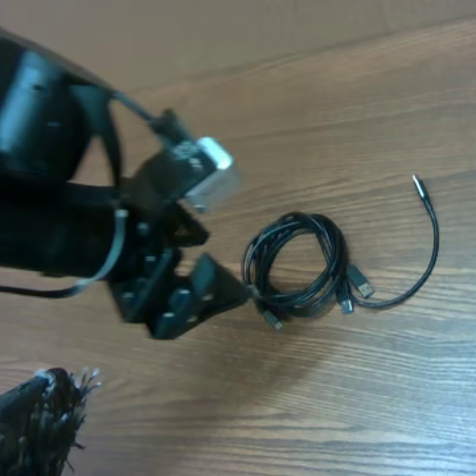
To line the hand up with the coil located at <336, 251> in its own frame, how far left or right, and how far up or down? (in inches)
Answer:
It's 1.6 inches to the right and 5.6 inches down in the gripper's frame.
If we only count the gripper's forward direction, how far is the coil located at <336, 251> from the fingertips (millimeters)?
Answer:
Roughly 354 millimeters ahead of the tips.
